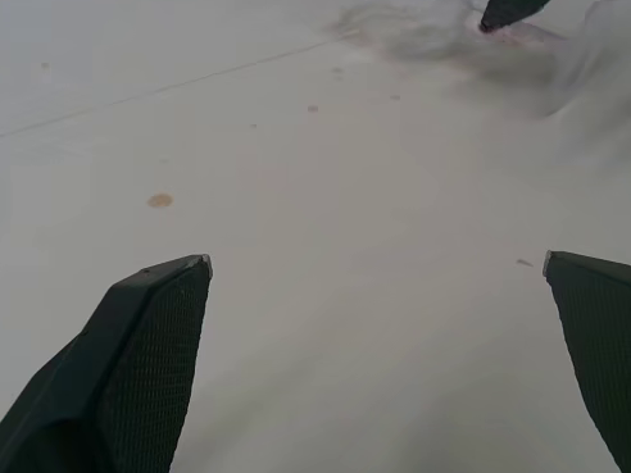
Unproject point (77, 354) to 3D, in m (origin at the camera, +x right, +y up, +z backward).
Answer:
(-0.030, -0.015, -0.065)

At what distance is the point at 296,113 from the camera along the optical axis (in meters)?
0.28

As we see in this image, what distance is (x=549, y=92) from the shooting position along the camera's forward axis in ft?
1.00

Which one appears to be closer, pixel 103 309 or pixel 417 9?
pixel 103 309

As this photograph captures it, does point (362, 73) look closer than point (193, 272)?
No

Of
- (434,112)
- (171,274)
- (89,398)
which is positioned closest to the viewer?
(89,398)

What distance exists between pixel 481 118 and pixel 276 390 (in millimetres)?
206

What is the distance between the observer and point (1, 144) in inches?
10.01

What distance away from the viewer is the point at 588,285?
0.280ft

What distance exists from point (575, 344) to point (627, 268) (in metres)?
0.02

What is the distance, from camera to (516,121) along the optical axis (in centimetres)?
28.2

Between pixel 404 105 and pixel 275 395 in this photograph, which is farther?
pixel 404 105

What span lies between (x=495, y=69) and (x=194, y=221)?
22.7cm

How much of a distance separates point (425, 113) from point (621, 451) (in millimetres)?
235

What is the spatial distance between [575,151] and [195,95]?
0.700ft

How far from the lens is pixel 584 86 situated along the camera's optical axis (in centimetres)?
31.3

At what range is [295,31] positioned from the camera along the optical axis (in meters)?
0.36

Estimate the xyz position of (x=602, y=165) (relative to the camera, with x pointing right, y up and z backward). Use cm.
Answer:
(15.0, 3.7, -25.4)

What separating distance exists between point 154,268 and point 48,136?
208 millimetres

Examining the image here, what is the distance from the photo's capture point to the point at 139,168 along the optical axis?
241mm

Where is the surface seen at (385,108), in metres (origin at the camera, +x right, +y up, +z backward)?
(0.040, 0.074, -0.287)

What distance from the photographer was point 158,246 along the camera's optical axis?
205mm

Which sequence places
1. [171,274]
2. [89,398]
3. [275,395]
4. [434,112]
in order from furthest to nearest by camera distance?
[434,112] > [275,395] > [171,274] > [89,398]
